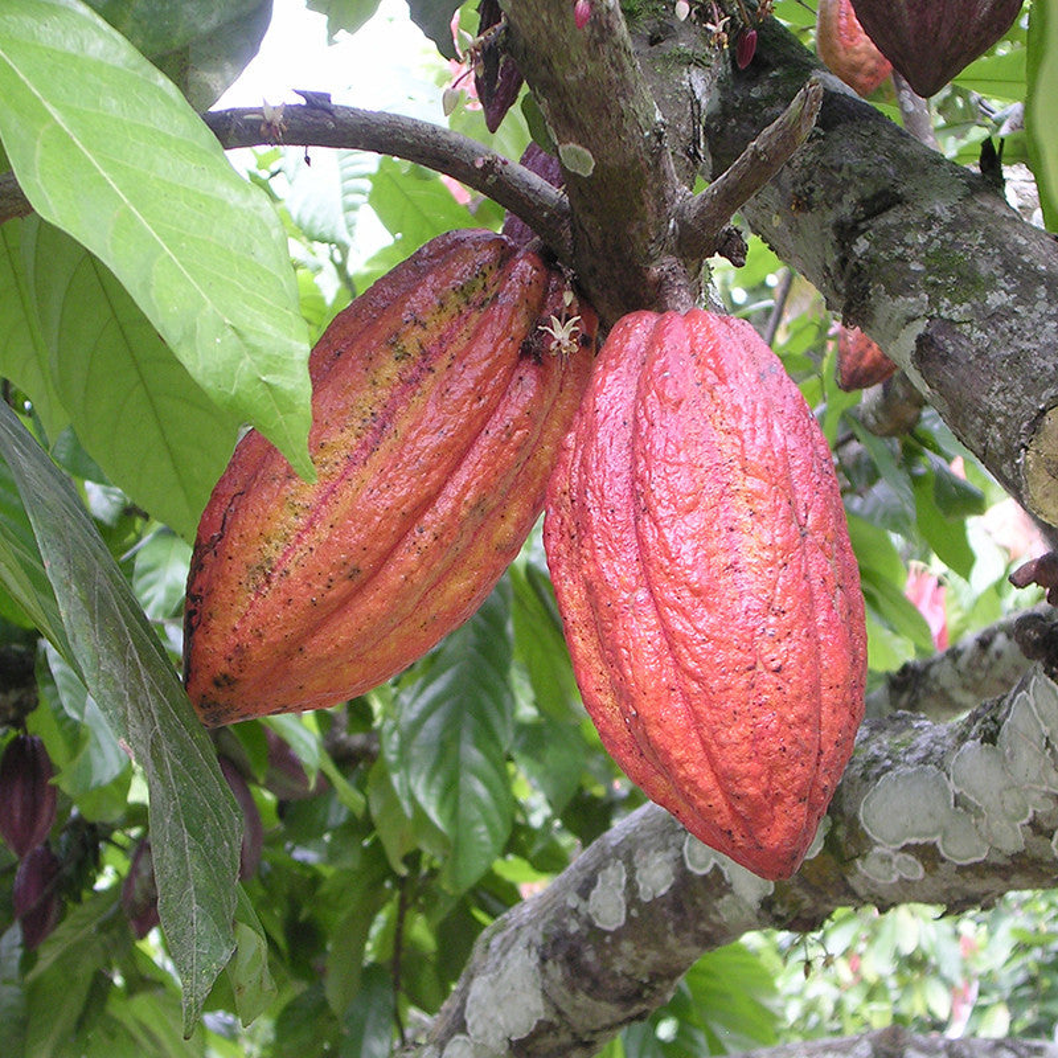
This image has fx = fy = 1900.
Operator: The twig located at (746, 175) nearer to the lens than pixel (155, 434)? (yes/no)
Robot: Yes
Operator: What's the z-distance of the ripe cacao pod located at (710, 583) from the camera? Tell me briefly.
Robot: Roughly 56.2 centimetres from the viewpoint.
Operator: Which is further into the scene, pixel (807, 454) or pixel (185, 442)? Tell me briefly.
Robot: That's pixel (185, 442).
